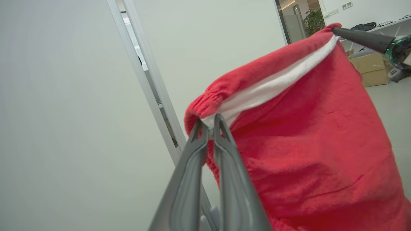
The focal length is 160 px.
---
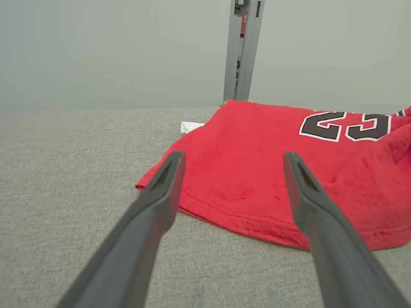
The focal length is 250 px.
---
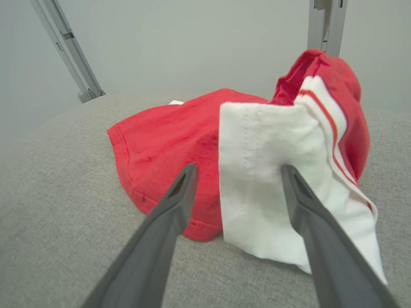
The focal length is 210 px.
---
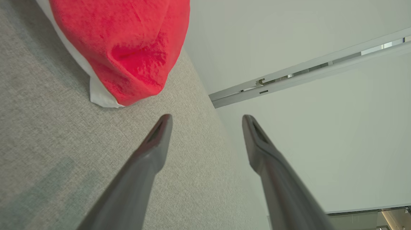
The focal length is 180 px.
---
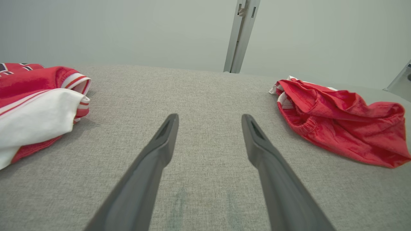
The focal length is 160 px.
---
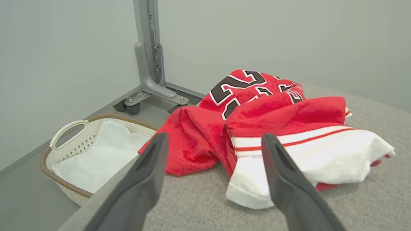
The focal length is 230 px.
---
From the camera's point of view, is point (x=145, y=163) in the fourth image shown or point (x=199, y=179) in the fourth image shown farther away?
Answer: Point (x=199, y=179) in the fourth image shown, it's more distant.
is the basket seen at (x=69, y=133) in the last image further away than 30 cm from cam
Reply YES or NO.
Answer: YES
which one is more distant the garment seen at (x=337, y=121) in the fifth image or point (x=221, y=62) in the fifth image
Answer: Point (x=221, y=62) in the fifth image, it's more distant.
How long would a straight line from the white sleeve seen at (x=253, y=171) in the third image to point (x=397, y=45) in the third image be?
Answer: Just about 55.3 cm.
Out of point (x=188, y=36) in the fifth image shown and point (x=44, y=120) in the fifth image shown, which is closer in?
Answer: Going with point (x=44, y=120) in the fifth image shown.
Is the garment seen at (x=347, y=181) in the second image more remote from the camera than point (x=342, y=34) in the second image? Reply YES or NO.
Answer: NO
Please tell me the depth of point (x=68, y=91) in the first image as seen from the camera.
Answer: About 43.3 cm from the camera.
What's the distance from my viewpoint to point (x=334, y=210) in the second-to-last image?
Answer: 15.5 cm or so.
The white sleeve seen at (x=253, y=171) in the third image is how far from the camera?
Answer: Depth: 10.6 cm.
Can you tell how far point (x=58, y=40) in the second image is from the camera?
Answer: 54.0 cm, roughly.
